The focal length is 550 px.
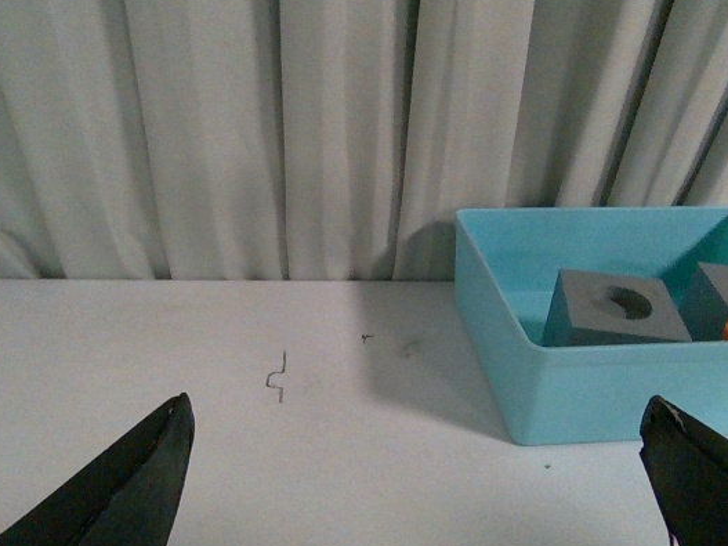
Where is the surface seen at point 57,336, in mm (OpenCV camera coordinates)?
(-301, 62, 532)

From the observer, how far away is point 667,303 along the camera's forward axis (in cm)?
46.1

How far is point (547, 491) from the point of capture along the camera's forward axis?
1.295 ft

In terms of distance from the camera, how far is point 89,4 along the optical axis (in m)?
0.466

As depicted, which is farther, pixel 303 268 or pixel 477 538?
pixel 303 268

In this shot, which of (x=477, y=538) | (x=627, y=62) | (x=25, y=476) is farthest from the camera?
(x=627, y=62)

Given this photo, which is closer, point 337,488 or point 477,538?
point 477,538

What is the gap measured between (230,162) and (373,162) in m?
0.142

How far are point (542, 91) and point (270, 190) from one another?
288 mm

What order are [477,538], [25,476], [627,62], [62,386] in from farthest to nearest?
[627,62] > [62,386] > [25,476] > [477,538]

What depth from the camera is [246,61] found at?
19.54 inches

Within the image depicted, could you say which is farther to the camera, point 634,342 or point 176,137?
point 176,137

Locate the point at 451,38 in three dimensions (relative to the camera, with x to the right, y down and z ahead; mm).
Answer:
(75, -203, 482)

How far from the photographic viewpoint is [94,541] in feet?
0.223

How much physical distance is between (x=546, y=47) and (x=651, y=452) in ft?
1.660

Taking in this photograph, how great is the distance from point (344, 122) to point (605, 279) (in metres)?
0.280

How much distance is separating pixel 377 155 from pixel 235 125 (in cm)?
14.1

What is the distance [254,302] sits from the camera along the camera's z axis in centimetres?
59.5

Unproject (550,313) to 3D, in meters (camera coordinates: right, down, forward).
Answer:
(0.172, 0.037, 0.510)

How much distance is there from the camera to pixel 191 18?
467 mm

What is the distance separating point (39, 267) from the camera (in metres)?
0.619

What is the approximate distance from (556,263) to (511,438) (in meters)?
0.241

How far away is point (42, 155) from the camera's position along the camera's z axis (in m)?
0.523
